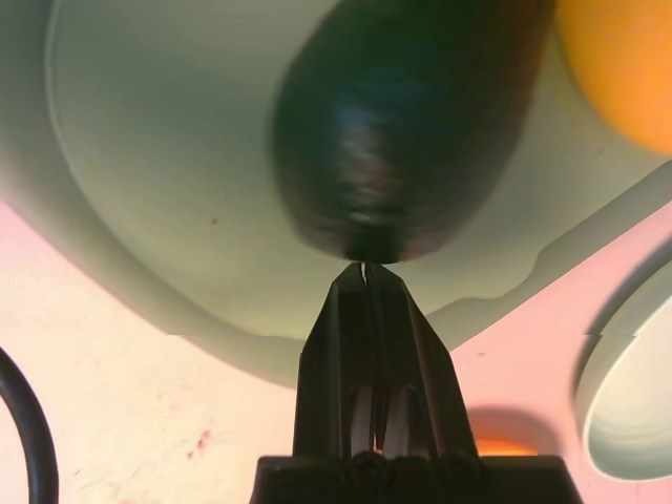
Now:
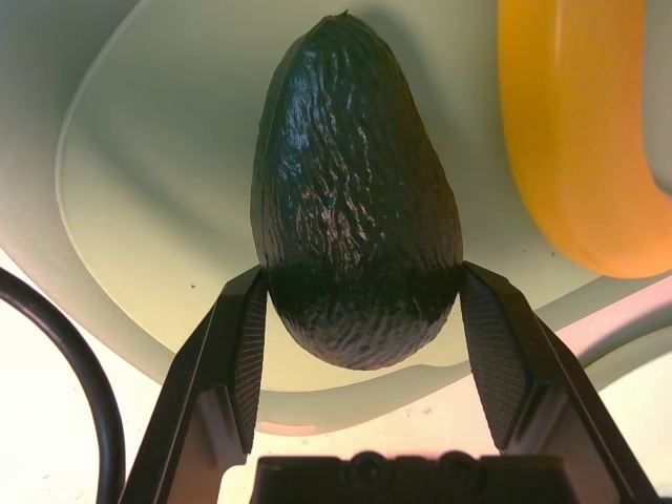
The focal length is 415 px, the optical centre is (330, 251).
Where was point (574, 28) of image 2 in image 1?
out of view
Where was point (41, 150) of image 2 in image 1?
[32, 85]
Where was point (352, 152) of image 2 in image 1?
out of view
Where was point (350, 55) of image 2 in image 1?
out of view
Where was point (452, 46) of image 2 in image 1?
out of view
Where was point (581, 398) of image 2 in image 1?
on the gripper
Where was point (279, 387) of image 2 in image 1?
hidden
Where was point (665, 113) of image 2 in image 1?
out of view
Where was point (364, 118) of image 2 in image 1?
out of view
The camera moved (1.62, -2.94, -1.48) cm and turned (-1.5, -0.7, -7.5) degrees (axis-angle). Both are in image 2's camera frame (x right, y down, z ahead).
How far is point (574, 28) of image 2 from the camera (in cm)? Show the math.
Match in image 1: out of view, so can't triangulate
Estimated depth ≈ 10.4 cm
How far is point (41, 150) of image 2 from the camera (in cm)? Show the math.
Match in image 1: (32, 85)
Lens distortion: small
Corrected for the turn = (32, 85) rotated by (1.5, 0.7, 7.5) degrees = (61, 36)
Parallax in y = 36 - 150 = -114 px
Pixels from centre = 36 - 251 = -215 px
Depth = (focal length * move down - pixels from centre * move ahead) / parallax = (415 * (-2.94) - (-215) * (-1.48)) / (-114) = (-1220.1 - 318.2) / (-114) = -1538.3 / (-114) = 13.5 cm
